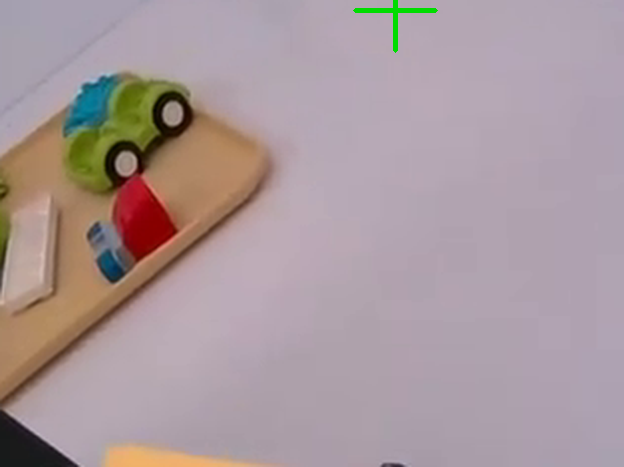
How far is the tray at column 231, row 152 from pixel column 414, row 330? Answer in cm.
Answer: Best guess: 20.2 centimeters.
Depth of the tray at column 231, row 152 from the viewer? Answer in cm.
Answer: 48.0 centimeters, roughly.
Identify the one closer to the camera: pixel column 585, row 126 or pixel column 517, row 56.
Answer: I'd say pixel column 585, row 126.
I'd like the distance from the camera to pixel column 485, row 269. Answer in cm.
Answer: 33.2 centimeters from the camera.
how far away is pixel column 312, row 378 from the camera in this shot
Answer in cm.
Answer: That's 32.7 centimeters.
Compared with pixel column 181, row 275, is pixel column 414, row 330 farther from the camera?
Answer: No.
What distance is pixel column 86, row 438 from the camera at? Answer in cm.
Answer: I'd say 35.6 centimeters.
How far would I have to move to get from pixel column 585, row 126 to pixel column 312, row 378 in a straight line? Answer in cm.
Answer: I'd say 17.0 centimeters.
